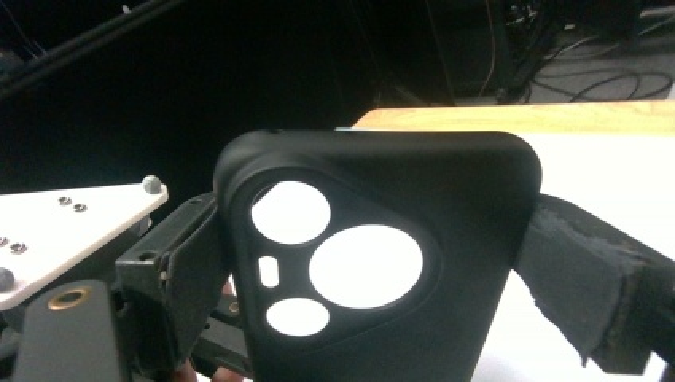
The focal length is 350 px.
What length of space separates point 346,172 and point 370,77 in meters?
1.577

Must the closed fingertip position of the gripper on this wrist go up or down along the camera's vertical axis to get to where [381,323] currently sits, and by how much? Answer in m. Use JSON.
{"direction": "down", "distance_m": 0.030}

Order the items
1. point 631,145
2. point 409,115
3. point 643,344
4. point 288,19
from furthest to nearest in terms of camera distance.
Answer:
point 288,19
point 409,115
point 631,145
point 643,344

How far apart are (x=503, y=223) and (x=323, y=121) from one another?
1.395 m

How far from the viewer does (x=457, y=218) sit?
0.271 feet

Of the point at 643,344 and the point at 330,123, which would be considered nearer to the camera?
the point at 643,344

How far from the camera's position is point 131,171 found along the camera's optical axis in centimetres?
89.8

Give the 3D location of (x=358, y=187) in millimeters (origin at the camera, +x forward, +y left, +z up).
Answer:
(78, -5, 1)

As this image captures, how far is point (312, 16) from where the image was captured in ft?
4.374

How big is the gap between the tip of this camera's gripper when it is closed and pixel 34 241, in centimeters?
11.2

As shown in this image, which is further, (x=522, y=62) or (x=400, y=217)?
(x=522, y=62)

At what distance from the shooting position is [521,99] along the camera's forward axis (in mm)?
1580

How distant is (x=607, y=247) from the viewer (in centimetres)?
6.6

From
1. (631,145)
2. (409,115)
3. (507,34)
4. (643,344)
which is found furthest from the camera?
(507,34)

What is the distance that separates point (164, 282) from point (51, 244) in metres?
0.082

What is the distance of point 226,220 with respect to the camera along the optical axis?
8.1 cm

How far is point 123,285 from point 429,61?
62.78 inches

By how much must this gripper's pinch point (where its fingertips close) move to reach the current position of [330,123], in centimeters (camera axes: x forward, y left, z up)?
(136.1, 3.6, 29.0)

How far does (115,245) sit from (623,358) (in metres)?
0.161

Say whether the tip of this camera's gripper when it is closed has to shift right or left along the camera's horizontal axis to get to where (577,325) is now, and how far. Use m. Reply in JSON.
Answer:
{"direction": "right", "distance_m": 0.041}

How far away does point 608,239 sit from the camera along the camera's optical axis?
68 mm

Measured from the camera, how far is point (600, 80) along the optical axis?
4.692ft

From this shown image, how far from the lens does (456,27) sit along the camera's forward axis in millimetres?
1372

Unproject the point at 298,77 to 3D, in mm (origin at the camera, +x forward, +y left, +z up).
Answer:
(1312, 145, 429)

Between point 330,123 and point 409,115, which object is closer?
point 409,115

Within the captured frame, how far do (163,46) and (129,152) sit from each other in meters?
0.299

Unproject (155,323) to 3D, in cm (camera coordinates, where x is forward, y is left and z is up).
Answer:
(6.7, 3.5, -2.6)
